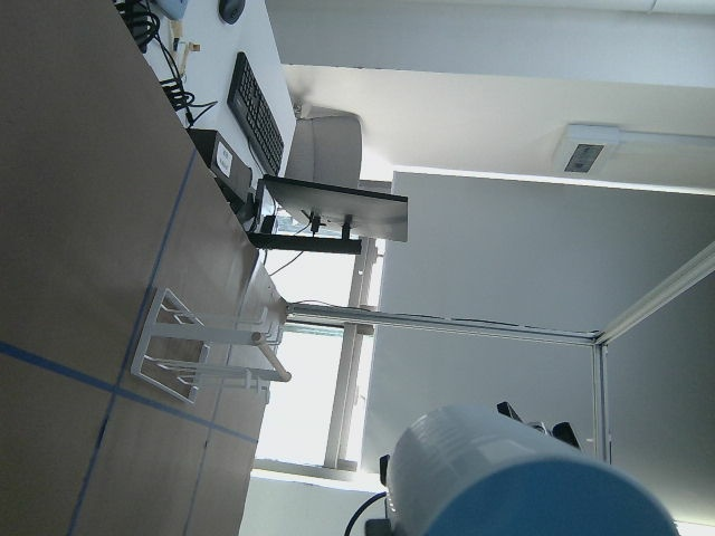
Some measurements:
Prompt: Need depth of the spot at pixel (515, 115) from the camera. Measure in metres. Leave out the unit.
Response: 2.50

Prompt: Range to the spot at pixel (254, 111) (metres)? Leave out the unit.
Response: 1.35

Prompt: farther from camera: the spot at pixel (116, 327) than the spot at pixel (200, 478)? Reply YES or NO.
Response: NO

